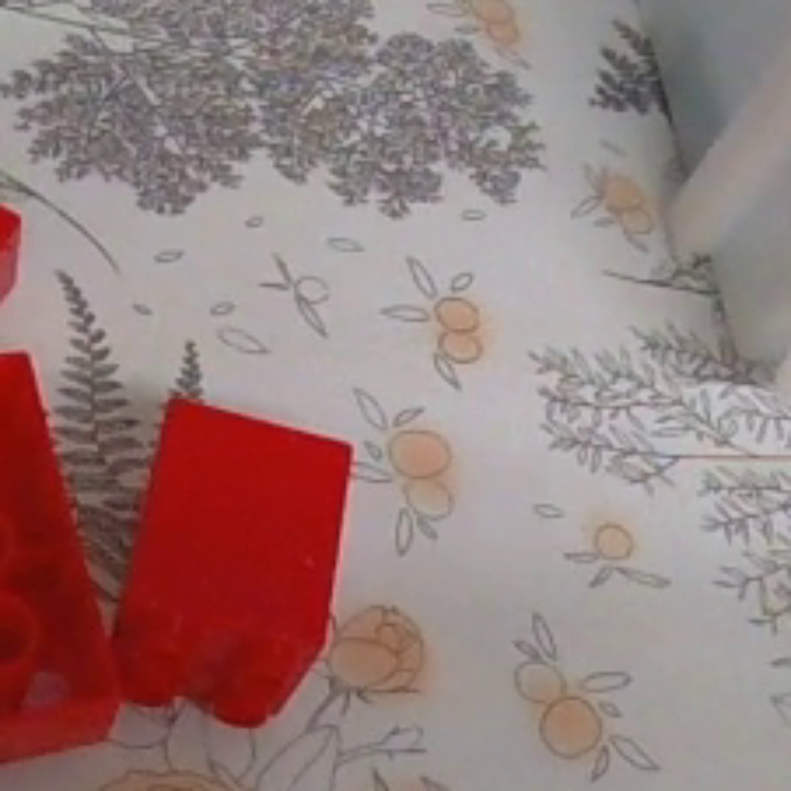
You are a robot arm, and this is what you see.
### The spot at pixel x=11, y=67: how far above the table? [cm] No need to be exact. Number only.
0

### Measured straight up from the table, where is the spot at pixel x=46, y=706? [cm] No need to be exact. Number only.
2

